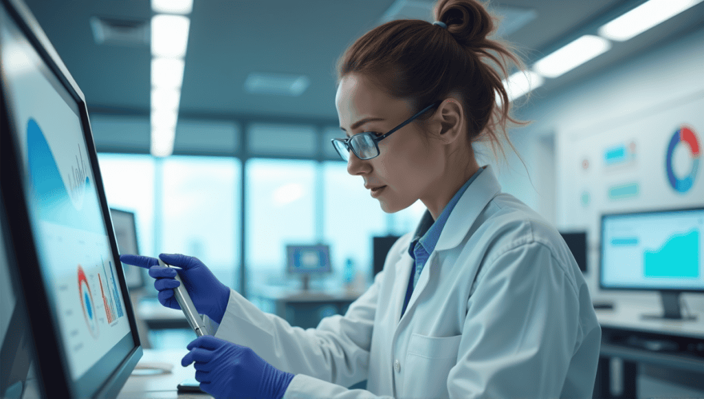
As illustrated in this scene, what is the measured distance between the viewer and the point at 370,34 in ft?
3.73

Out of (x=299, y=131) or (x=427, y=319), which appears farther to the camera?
(x=299, y=131)

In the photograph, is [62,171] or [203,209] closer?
[62,171]

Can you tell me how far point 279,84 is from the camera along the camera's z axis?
18.8 ft

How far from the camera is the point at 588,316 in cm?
94

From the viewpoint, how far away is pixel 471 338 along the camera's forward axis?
2.77 ft

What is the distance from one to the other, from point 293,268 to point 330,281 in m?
2.71

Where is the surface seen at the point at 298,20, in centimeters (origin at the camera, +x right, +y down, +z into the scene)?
(-44, -147, 407)

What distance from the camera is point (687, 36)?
412 centimetres

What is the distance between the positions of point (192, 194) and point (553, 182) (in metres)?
4.67

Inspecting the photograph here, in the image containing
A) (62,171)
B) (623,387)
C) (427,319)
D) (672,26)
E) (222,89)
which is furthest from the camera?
(222,89)

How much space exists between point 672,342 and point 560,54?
3038 mm

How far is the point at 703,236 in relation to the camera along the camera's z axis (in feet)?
7.89

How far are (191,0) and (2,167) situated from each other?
3546 mm

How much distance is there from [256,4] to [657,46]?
350 centimetres

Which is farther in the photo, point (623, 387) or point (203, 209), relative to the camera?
point (203, 209)

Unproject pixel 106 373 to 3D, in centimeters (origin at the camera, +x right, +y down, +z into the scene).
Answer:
(-28, 20, 56)

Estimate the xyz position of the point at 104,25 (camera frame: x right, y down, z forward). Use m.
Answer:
(-2.01, -1.42, 4.05)

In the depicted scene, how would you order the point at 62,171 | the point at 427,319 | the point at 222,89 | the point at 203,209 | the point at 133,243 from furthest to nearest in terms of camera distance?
the point at 203,209
the point at 222,89
the point at 133,243
the point at 427,319
the point at 62,171

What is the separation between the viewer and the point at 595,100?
5148 millimetres

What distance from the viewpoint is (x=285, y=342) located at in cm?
120

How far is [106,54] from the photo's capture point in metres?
4.64

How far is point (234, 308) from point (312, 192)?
6.08 meters
